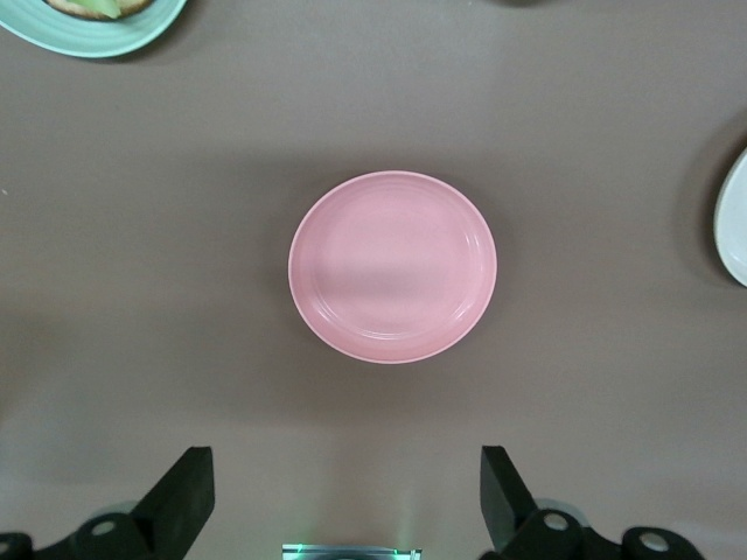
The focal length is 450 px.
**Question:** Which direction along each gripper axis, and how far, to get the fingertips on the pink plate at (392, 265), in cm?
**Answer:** Right by 2.5 cm, up by 5.6 cm and forward by 29.1 cm

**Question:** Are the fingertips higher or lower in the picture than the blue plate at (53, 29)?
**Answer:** Lower

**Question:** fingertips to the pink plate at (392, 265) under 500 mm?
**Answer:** Yes

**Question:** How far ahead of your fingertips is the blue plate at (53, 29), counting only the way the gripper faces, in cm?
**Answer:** 21.2 cm

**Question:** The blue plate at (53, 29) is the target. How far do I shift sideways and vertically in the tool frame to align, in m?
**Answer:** Left by 0.245 m and up by 0.246 m

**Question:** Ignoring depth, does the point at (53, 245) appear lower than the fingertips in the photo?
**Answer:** No

